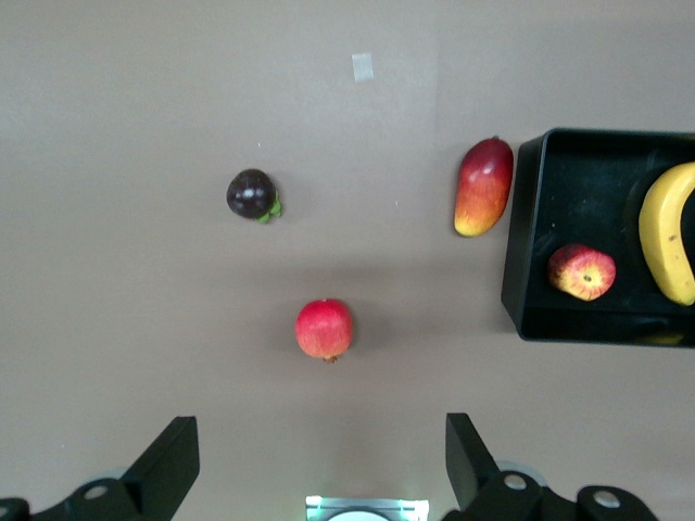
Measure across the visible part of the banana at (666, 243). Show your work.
True size ~ 16.4 cm
Opposite edges: (666, 170), (666, 296)
Size in the image = 296 - 170 = 126 px
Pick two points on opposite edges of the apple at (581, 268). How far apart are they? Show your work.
True size ~ 6.0 cm
Opposite edges: (571, 294), (590, 248)
Size in the image = sqrt((590 - 571)**2 + (294 - 248)**2) = 50 px
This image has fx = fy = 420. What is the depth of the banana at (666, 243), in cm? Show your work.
Distance = focal length * true size / size in the image = 420 * 16.4 / 126 = 54.7 cm
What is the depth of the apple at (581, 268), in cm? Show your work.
Distance = focal length * true size / size in the image = 420 * 6.0 / 50 = 50.4 cm
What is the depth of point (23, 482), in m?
0.69
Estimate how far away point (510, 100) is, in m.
0.52
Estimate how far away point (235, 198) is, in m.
0.51
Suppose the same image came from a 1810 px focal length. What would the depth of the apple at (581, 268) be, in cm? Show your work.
Distance = focal length * true size / size in the image = 1810 * 6.0 / 50 = 217.2 cm
